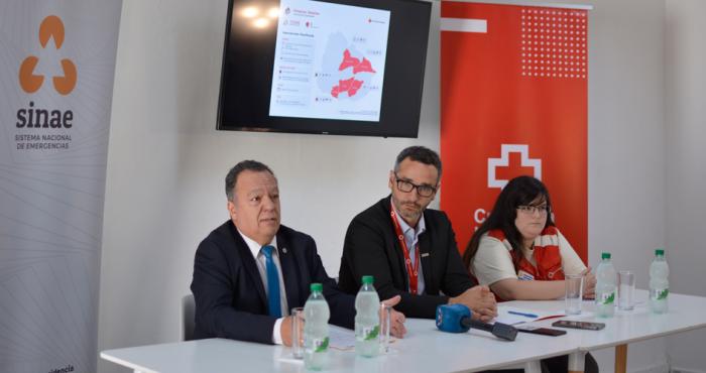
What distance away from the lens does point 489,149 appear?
16.6 feet

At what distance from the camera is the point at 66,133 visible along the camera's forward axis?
3.30m

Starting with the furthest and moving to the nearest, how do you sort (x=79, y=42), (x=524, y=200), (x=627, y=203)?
(x=627, y=203), (x=524, y=200), (x=79, y=42)

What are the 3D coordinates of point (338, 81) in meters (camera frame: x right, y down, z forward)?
(-0.08, -0.56, 4.52)

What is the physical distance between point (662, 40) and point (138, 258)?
3.91 m

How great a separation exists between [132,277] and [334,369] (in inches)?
76.1

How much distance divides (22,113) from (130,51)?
35.4 inches

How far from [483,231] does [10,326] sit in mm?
2106

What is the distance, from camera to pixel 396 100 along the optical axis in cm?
475

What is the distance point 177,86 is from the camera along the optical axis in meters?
4.16

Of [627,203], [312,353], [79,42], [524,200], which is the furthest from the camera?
[627,203]

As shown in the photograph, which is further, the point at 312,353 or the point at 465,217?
the point at 465,217

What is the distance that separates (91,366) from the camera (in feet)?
11.4

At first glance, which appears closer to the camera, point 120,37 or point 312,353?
point 312,353

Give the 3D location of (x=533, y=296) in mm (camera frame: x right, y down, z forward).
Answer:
(788, 483, 3697)

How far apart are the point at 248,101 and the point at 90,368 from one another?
1484 mm

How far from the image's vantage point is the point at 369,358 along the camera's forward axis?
248cm

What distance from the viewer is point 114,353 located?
253 centimetres

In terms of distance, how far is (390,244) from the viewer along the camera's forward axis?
3.53 meters

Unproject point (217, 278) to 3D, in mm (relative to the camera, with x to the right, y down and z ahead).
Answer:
(-462, 314, 2877)

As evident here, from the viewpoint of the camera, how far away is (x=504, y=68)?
202 inches

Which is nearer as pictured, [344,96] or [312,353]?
[312,353]

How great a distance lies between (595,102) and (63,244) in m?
3.74
